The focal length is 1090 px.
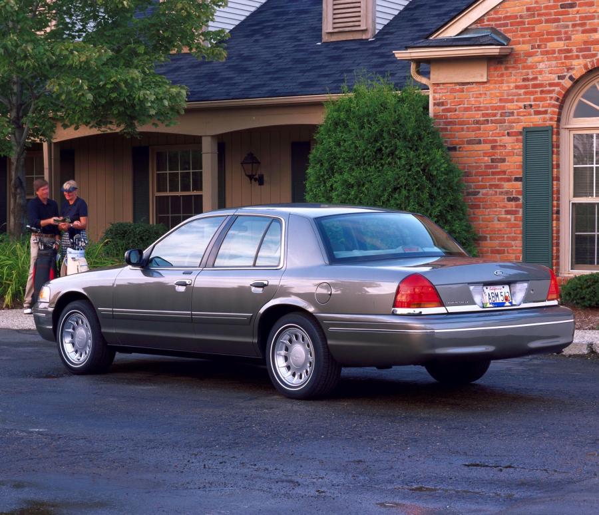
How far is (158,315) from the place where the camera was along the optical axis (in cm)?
909

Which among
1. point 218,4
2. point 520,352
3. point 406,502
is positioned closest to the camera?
point 406,502

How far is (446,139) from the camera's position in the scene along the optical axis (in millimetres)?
15312

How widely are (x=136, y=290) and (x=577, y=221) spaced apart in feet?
25.0

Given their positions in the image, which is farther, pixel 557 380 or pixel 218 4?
pixel 218 4

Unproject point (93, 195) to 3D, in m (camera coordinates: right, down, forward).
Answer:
(-4.37, -1.31, 23.20)

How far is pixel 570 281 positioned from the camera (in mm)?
13953

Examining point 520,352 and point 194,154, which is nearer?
point 520,352

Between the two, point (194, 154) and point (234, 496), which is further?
point (194, 154)

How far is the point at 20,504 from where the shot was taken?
511 cm

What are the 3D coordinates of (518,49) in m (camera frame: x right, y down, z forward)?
(2.98, -2.82, 14.84)

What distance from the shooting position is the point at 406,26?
2050 cm

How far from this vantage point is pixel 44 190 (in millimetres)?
14992

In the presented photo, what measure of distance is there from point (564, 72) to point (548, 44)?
453 mm

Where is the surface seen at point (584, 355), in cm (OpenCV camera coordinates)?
(282, 97, 1082)

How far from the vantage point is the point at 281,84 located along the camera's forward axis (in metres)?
19.2

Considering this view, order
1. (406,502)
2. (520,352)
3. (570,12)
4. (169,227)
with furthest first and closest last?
(169,227) > (570,12) > (520,352) > (406,502)

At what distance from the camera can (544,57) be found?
48.2ft

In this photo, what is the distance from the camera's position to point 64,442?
260 inches

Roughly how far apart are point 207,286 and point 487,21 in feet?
26.1

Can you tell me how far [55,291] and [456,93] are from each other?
7.32m

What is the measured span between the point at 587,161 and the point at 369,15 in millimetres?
7059

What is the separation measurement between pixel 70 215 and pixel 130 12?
515 cm
